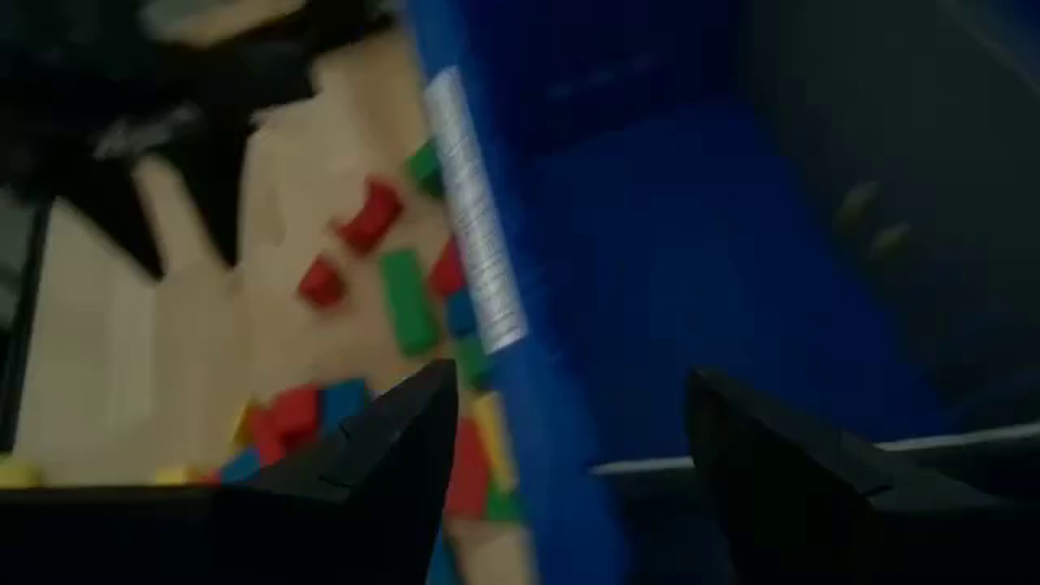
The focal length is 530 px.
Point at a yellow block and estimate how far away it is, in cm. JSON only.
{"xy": [20, 473], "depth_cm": 39.2}
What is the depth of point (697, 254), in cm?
39.1
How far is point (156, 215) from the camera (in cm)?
52.5
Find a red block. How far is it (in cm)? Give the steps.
Pixel: (472, 472)
Edge pixels: (463, 516), (477, 428)
Size in the image = sqrt((477 - 463)^2 + (516 - 428)^2) = 89 px
Real size ≈ 5.5 cm
Distance from the camera = focal length * real size / size in the image = 530 * 5.5 / 89 = 32.8 cm
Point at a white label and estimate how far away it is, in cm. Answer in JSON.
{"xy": [472, 203], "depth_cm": 20.2}
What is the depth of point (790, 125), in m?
0.350
